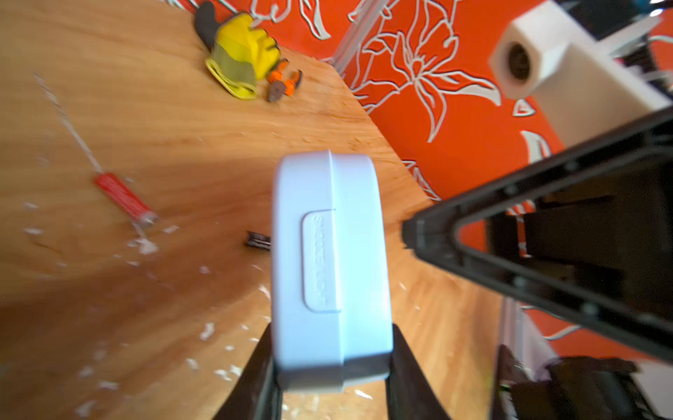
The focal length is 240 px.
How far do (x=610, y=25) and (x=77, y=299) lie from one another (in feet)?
1.061

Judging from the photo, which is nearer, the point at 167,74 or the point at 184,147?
the point at 184,147

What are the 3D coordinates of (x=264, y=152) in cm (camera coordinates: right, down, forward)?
(-10.2, -6.4, 31.6)

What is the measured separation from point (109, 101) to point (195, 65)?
13.5 centimetres

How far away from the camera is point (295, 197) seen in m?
0.080

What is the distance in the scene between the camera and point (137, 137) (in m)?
0.221

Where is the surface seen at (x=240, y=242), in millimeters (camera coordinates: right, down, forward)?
(-96, 35, 227)

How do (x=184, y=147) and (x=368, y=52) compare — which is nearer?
(x=184, y=147)

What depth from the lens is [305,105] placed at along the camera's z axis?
459 mm

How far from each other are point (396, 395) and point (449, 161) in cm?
61.8

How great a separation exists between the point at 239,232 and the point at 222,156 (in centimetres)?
9.3

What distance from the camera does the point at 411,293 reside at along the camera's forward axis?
0.344 metres

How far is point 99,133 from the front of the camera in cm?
20.3

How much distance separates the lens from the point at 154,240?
0.185 m

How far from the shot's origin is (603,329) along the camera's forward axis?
0.073 meters

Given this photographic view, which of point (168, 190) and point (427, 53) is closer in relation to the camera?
point (168, 190)

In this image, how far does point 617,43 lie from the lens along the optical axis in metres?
0.111

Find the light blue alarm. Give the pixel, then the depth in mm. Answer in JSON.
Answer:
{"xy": [328, 261], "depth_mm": 75}
